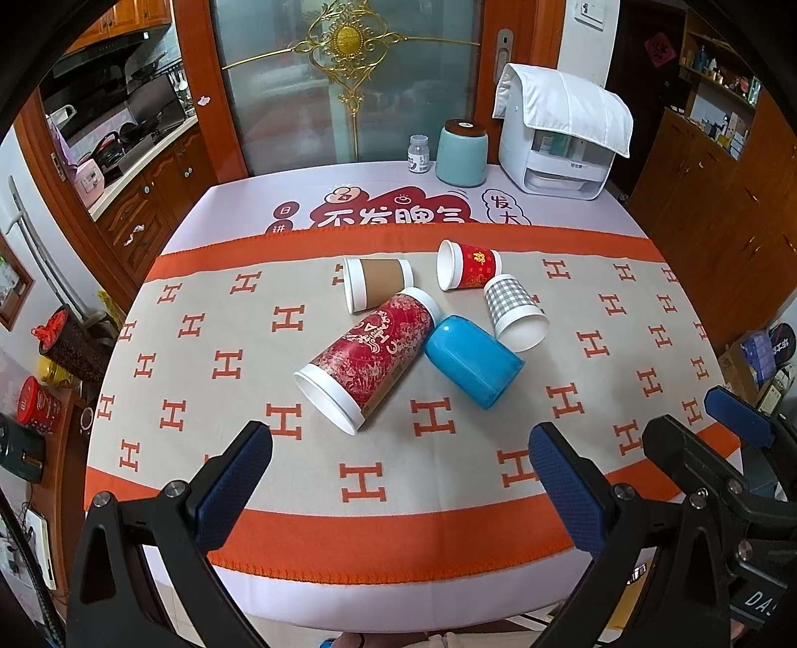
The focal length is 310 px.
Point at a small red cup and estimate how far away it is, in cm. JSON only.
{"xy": [468, 267], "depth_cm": 42.1}
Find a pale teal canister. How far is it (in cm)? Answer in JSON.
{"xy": [462, 152], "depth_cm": 57.3}
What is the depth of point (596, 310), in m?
0.453
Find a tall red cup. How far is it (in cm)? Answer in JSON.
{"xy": [366, 359], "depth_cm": 31.7}
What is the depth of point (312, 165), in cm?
76.9
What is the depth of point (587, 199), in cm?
65.1
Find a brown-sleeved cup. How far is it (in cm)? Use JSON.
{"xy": [376, 287], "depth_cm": 40.6}
